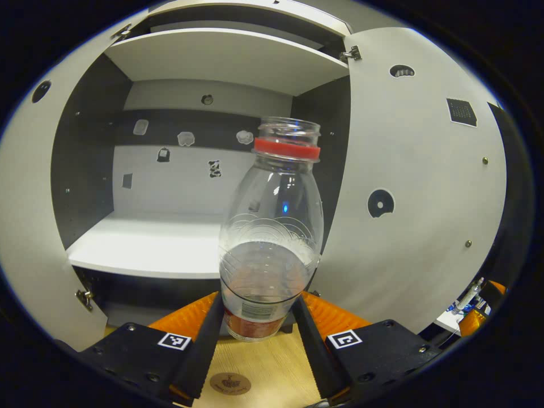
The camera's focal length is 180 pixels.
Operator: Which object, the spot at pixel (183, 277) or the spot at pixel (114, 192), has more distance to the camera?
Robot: the spot at pixel (114, 192)
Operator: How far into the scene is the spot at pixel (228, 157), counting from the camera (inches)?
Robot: about 19.1 in
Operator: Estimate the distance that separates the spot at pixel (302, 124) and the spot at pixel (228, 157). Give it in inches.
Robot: about 17.7 in
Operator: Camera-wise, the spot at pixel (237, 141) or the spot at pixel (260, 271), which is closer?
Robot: the spot at pixel (260, 271)
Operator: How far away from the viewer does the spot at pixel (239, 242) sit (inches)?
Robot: about 3.3 in
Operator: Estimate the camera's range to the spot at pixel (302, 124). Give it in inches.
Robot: about 2.8 in
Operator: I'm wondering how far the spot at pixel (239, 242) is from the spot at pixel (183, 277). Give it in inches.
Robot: about 8.1 in
